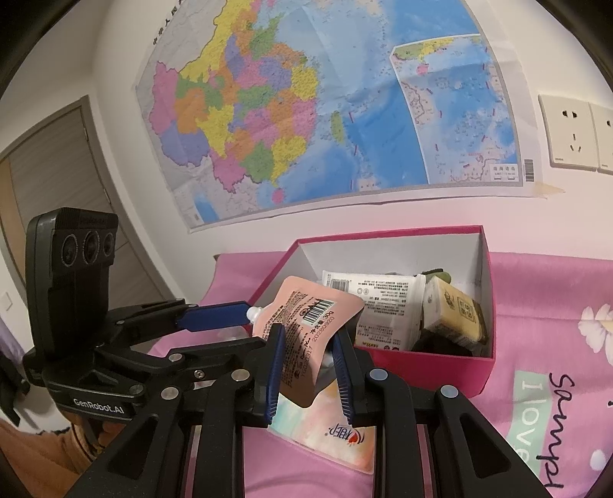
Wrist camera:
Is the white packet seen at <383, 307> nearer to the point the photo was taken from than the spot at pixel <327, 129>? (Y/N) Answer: Y
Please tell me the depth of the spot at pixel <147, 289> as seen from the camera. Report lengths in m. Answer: Roughly 1.229 m.
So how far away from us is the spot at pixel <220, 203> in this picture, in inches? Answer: The camera is 21.9 in from the spot at pixel <220, 203>.
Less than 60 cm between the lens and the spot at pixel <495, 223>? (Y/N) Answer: Y
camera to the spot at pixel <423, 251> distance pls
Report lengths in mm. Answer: That's 285 mm.
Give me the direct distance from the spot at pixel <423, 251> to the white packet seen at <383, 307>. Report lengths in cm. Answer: Around 11.8 cm.
